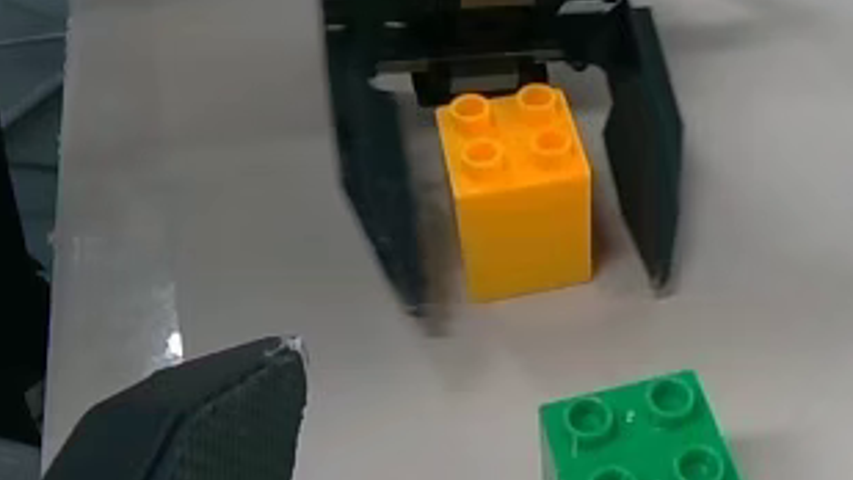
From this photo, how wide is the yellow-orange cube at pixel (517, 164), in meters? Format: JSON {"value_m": 0.030}
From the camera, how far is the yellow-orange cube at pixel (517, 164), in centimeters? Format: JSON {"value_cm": 23.9}
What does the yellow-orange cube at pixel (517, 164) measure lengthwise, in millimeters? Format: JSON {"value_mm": 46}
